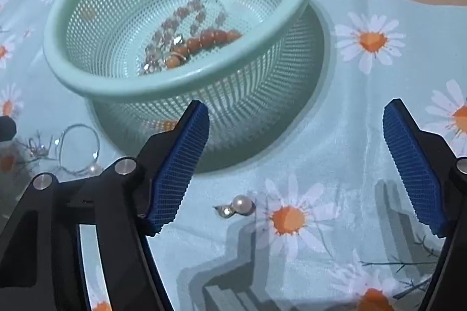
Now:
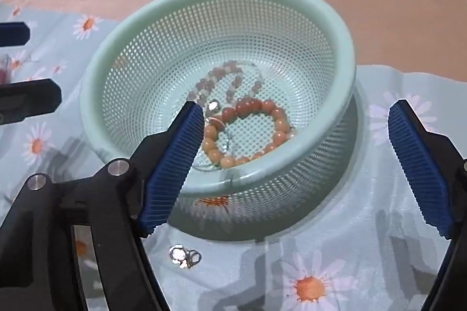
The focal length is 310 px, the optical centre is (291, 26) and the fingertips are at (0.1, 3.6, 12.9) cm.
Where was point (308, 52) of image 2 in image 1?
out of view
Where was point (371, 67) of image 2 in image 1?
out of view
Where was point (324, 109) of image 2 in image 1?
[281, 5]
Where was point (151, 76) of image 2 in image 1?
[117, 23]
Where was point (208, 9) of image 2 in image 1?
out of view
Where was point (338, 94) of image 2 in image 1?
out of view
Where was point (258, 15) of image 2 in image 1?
out of view
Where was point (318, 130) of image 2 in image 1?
[273, 24]
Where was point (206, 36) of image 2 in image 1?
out of view
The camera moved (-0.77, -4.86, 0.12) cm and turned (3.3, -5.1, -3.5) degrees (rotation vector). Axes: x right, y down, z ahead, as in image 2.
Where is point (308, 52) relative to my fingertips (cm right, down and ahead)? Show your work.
Match in image 1: out of view, so can't triangulate
Depth by eye ≈ 27.3 cm
Right of the camera = (x − centre x) × depth ÷ focal length = (308 − 291) × 27.3 ÷ 310 = 1.5 cm
Down from the camera = (y − centre y) × depth ÷ focal length = (52 − 26) × 27.3 ÷ 310 = 2.3 cm
Offset = (right, down, depth) − fingertips = (1.5, 2.3, 27.3) − (0.1, 3.6, 12.9) = (1.4, -1.3, 14.4) cm
Between the fingers? no
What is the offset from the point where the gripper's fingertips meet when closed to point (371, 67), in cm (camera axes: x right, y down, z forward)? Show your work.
Match in image 1: out of view, so can't triangulate
Depth by eye ≈ 27.5 cm
Right of the camera ≈ 7.3 cm
Down from the camera ≈ 3.8 cm
Offset = (right, down, depth) − fingertips = (7.3, 3.8, 27.5) − (0.1, 3.6, 12.9) = (7.2, 0.2, 14.6) cm
Between the fingers? no
